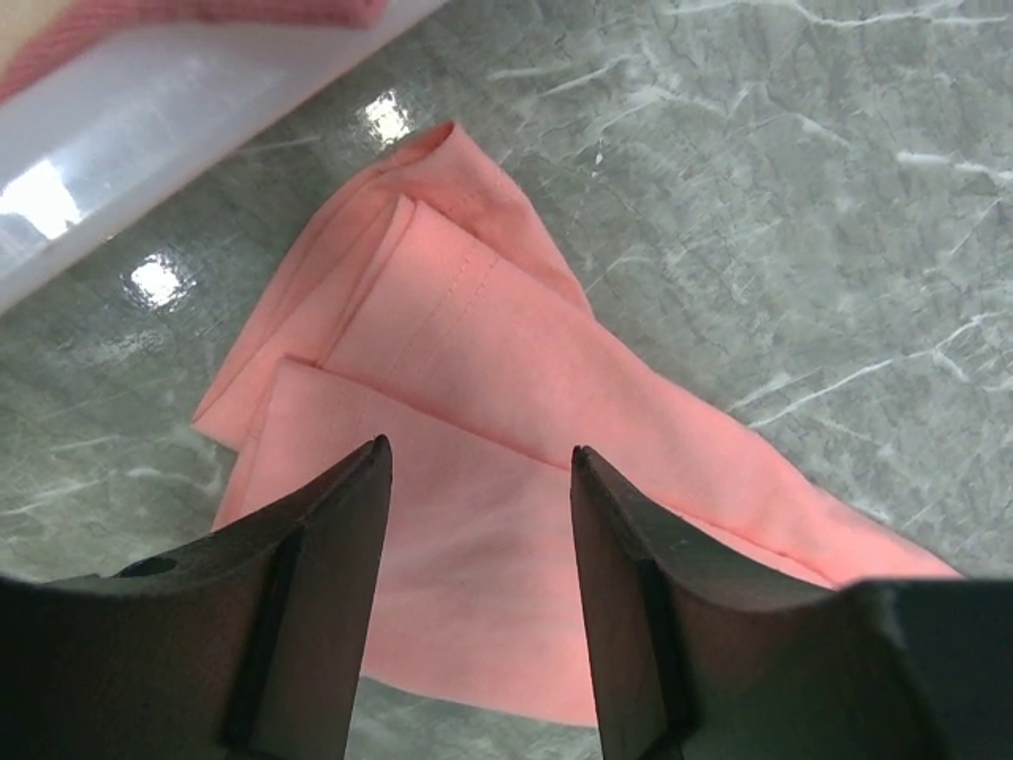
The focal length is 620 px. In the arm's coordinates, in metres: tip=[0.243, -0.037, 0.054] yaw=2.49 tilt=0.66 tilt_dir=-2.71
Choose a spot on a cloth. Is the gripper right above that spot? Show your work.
Cloth: pixel (423, 317)
Where the gripper would land: (444, 411)
Offset right in the image ~ -0.006 m
Offset up in the image ~ 0.028 m
Image right, in the arm's axes = (cos(yaw), sin(yaw)) = (cos(2.49), sin(2.49)) = (-0.795, 0.606)
Image up, in the arm's axes = (-sin(yaw), cos(yaw)) = (-0.606, -0.795)
Move = offset right * image right + offset up * image up = -0.006 * (-0.795, 0.606) + 0.028 * (-0.606, -0.795) = (-0.012, -0.026) m
Target = tip + move = (0.243, -0.037) + (-0.012, -0.026) = (0.231, -0.063) m
Length of the move = sqrt((-0.012)**2 + (-0.026)**2) = 0.029 m
Lined up (within 0.02 m)? 0.029 >= 0.02, so no
